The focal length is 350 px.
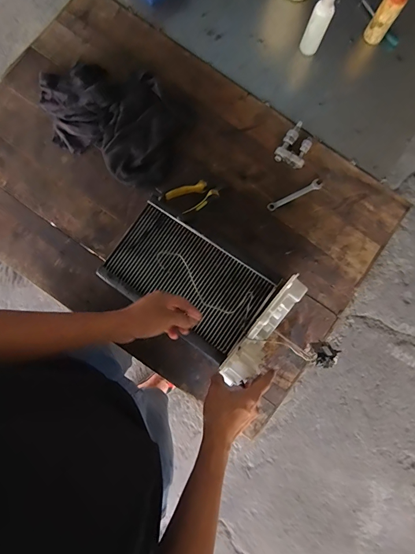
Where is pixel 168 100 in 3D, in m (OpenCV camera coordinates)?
(-0.081, -0.368, 0.738)

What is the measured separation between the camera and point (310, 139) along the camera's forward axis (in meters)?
0.758

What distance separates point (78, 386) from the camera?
16.24 inches

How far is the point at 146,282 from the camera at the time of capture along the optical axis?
0.685 m

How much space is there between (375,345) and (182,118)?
1215 mm

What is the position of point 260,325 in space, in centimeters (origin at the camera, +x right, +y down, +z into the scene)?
(9.1, 8.2, 60.1)

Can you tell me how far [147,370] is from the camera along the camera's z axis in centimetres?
140.8

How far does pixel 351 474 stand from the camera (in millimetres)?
1400

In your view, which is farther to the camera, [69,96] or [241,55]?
[241,55]

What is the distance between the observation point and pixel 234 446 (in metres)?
1.392

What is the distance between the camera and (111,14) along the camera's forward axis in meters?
0.790

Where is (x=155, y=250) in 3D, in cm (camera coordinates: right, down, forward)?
(-10.2, -5.2, 69.3)

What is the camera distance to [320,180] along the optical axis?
2.502 feet

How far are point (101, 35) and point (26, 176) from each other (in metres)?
0.356

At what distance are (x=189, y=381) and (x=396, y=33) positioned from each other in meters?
0.889

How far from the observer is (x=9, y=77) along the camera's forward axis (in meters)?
0.759

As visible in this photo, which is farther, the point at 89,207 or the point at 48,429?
the point at 89,207

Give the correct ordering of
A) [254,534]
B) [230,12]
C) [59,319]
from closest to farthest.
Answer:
1. [59,319]
2. [230,12]
3. [254,534]

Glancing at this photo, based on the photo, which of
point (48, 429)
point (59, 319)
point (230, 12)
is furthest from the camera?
point (230, 12)

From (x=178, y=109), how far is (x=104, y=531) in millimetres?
722

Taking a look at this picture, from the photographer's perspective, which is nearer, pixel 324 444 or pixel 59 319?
pixel 59 319

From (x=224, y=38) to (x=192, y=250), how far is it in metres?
0.496

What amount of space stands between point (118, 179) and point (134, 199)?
0.054 m
